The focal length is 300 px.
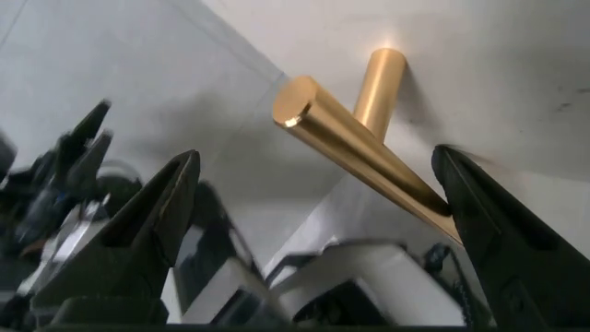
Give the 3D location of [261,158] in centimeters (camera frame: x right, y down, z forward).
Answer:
(-8.1, -1.7, 76.1)

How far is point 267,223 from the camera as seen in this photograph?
36.52 inches

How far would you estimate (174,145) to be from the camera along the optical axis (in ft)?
2.21

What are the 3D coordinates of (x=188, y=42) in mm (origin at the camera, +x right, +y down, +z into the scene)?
(-197, -229, 565)

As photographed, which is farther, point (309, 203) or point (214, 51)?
point (309, 203)

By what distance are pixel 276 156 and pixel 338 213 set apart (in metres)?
0.29

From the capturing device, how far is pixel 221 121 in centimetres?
66.4

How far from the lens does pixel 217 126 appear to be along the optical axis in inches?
26.34

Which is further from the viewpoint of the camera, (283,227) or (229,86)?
(283,227)

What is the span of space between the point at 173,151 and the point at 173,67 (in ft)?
0.62

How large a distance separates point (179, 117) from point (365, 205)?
1.807 feet

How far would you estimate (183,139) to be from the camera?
2.178ft

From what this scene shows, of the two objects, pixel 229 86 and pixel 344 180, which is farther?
pixel 344 180

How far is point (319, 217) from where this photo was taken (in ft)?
3.17

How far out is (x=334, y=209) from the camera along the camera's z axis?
0.94 metres

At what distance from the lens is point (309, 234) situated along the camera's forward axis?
38.88 inches

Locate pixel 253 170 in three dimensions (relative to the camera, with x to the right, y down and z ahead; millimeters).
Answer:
(-104, 13, 776)

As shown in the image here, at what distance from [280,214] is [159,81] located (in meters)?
0.51

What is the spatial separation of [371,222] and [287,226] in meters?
0.28

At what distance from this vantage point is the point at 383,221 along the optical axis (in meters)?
0.81

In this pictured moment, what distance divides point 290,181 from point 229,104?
299mm
